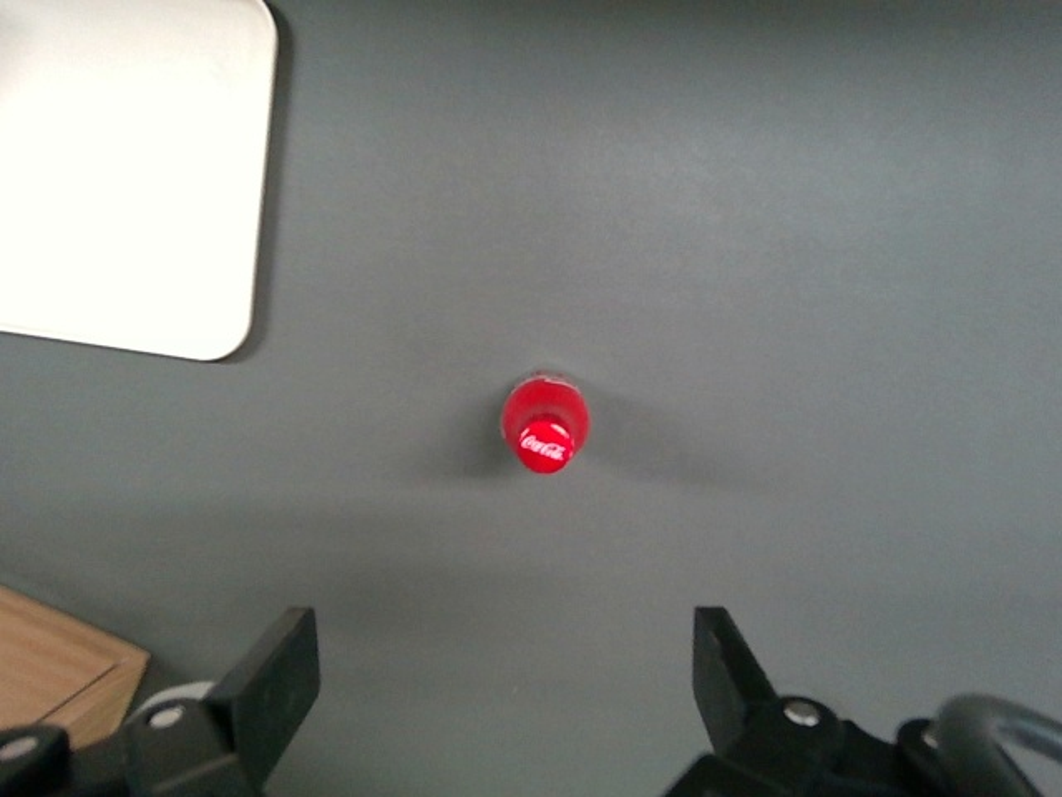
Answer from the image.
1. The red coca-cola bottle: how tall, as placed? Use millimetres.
150
